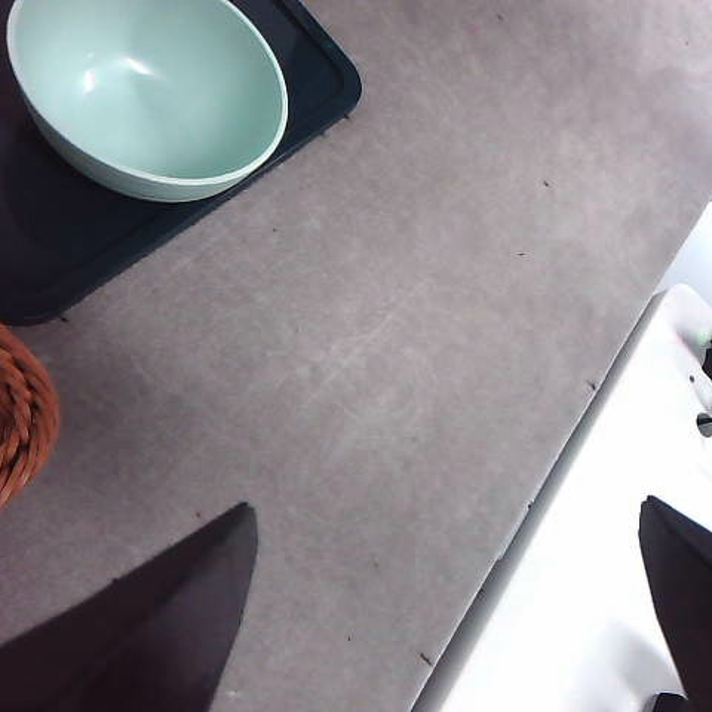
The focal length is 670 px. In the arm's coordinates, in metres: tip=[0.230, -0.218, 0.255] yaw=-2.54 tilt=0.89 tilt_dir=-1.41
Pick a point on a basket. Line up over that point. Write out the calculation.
Basket: at (12, 411)
Going straight down, the gripper lands at: (219, 605)
Error right in the image ≈ -0.092 m
Error up in the image ≈ 0.060 m
Image right, in the arm's axes = (cos(yaw), sin(yaw)) = (cos(-2.54), sin(-2.54)) = (-0.824, -0.566)
Image up, in the arm's axes = (-sin(yaw), cos(yaw)) = (0.566, -0.824)
Move = error right * image right + error up * image up = -0.092 * (-0.824, -0.566) + 0.060 * (0.566, -0.824) = (0.110, 0.003) m
Goal = tip + move = (0.230, -0.218) + (0.110, 0.003) = (0.340, -0.215) m
Distance to move = sqrt(0.110^2 + 0.003^2) = 0.110 m
Lined up before the move (within 0.02 m)? 0.110 >= 0.02, so no
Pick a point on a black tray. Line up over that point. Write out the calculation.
Black tray: at (48, 236)
Going straight down, the gripper lands at: (219, 605)
Error right in the image ≈ -0.102 m
Error up in the image ≈ 0.159 m
Image right, in the arm's axes = (cos(yaw), sin(yaw)) = (cos(-2.54), sin(-2.54)) = (-0.824, -0.566)
Image up, in the arm's axes = (-sin(yaw), cos(yaw)) = (0.566, -0.824)
Move = error right * image right + error up * image up = -0.102 * (-0.824, -0.566) + 0.159 * (0.566, -0.824) = (0.174, -0.073) m
Goal = tip + move = (0.230, -0.218) + (0.174, -0.073) = (0.404, -0.291) m
Distance to move = sqrt(0.174^2 + (-0.073)^2) = 0.189 m
Lined up before the move (within 0.02 m)? 0.189 >= 0.02, so no
